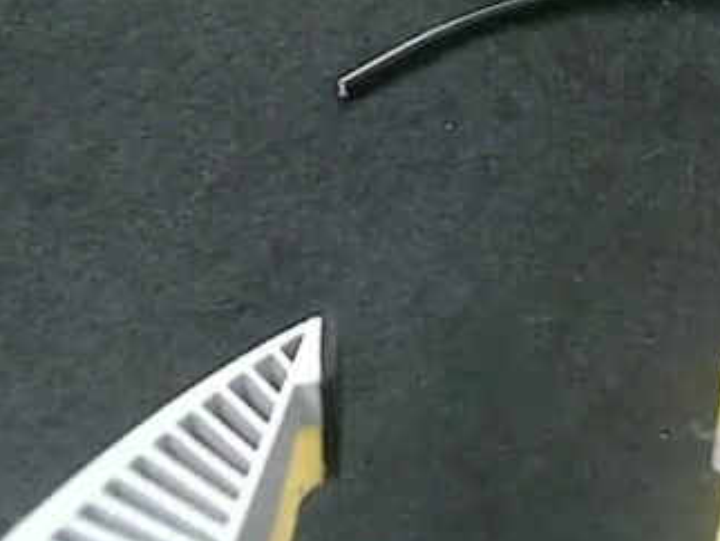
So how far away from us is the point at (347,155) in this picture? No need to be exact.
approximately 21 centimeters
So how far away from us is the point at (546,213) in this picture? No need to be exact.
approximately 21 centimeters
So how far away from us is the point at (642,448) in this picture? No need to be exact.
approximately 19 centimeters
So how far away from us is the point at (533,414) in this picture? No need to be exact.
approximately 19 centimeters
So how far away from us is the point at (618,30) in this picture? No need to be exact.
approximately 22 centimeters
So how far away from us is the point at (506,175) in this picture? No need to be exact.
approximately 21 centimeters
